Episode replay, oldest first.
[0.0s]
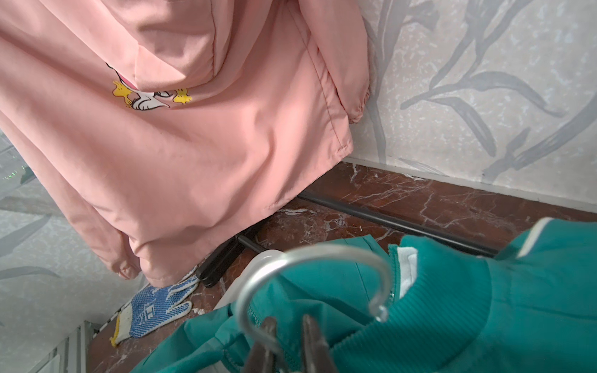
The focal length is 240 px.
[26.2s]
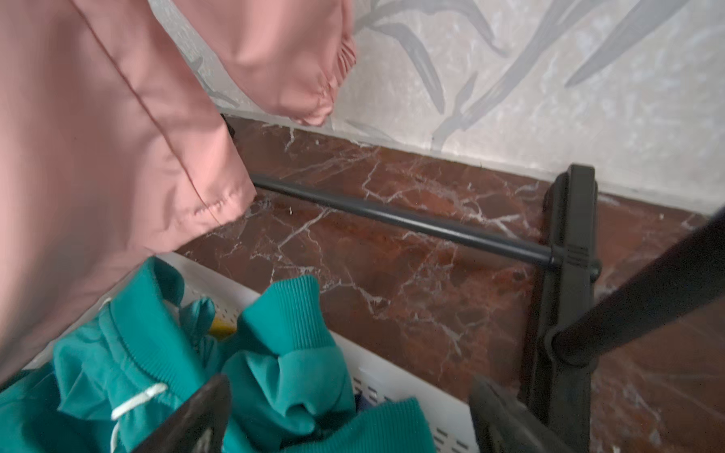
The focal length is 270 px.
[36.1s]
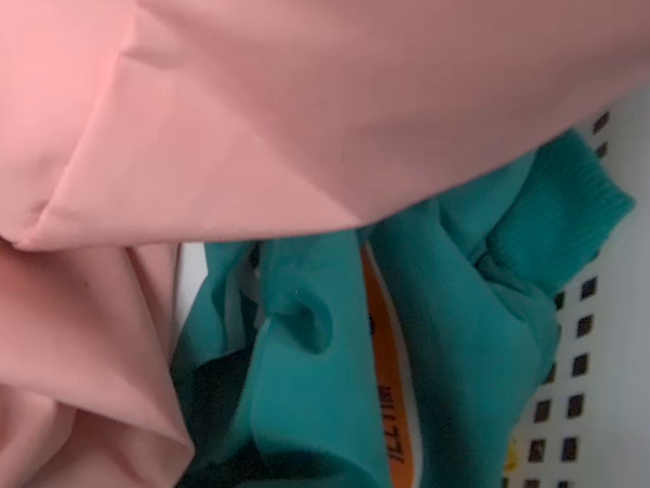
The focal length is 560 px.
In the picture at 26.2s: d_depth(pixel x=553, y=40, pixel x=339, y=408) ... 14cm
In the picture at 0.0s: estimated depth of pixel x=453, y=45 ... 36cm
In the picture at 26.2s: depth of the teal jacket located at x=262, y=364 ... 14cm
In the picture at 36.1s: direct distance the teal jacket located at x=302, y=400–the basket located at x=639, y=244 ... 10cm
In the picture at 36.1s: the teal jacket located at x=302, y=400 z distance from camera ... 12cm
